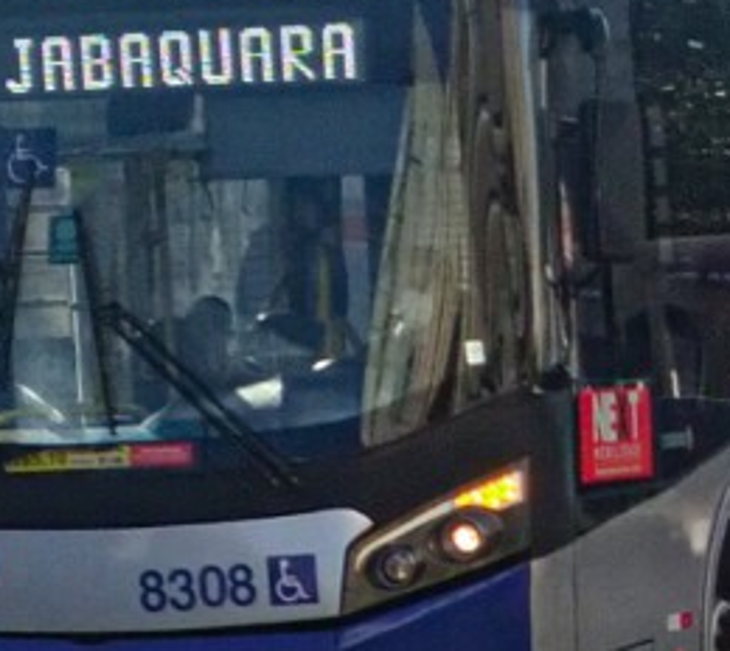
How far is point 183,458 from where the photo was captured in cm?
1050

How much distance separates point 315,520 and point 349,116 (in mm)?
1204

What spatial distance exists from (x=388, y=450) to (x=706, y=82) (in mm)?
2599

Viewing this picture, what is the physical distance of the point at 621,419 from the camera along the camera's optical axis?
11.2 metres

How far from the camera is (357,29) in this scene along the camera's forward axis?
10578mm

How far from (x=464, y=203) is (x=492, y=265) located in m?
0.20

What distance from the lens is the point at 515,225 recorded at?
10.6 meters

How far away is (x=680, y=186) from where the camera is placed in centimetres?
1201

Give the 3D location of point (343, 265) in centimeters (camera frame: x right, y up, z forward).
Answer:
(-6, 18, 1043)

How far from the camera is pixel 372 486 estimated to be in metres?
10.4

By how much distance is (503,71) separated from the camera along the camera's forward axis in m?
10.6

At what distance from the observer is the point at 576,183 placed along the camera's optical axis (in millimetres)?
11003

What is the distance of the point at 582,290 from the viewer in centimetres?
1096

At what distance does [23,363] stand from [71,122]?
0.74 m

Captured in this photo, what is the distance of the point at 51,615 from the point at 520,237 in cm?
180

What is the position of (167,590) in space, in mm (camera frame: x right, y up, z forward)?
(-583, -782, 10485)

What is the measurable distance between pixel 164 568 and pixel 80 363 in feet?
2.21

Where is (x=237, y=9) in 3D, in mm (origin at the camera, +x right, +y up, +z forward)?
(-383, 948, 10656)
